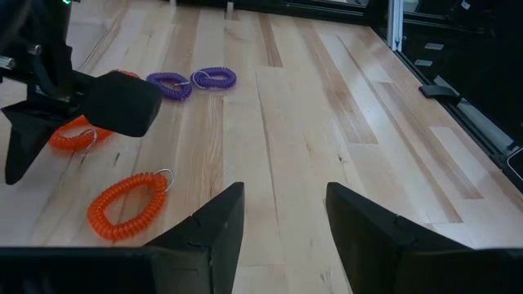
A gripper starting at the camera moves straight at a fixed speed. Which of the orange keychain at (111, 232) or the purple coil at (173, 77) takes less time to reach?
A. the purple coil
B. the orange keychain
B
For someone facing the lens head-on, which arm, right or left, would have to reach across their body to touch the orange keychain?
A. left
B. right
A
If this photo were rotated 180 degrees, which would then sit nearer the top edge, the orange keychain or the purple coil?
A. the orange keychain
B. the purple coil
A
Is the orange keychain in the direction the gripper goes when it moves left in the camera image?
A. no
B. yes
B
